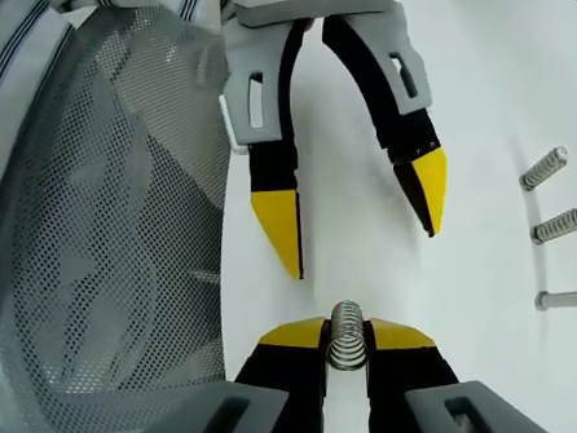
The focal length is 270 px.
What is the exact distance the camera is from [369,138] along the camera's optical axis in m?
0.216

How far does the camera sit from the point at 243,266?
0.693 ft

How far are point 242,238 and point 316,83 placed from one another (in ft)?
0.534

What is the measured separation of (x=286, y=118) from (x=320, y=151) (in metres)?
0.105

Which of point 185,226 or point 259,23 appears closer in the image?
point 259,23

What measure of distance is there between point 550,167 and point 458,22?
9.69 inches

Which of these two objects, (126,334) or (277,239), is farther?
(126,334)

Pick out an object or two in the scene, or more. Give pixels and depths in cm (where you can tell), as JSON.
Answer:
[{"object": "mesh chair", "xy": [113, 235]}, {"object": "spring", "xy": [347, 335], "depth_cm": 10.5}]

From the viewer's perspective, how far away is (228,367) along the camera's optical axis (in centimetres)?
19.2

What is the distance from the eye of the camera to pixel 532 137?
0.177m

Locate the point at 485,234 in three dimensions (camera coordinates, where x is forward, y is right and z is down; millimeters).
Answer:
(170, 149, 16)

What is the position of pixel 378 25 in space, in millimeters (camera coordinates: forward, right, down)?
(107, 40, -96)

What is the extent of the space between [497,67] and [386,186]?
0.687 ft

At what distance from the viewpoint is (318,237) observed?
203 millimetres

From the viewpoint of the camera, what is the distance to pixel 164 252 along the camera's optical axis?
219 mm

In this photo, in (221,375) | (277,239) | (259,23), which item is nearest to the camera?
(259,23)

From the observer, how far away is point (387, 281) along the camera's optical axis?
0.181 meters

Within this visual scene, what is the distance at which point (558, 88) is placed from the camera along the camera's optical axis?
0.587 ft
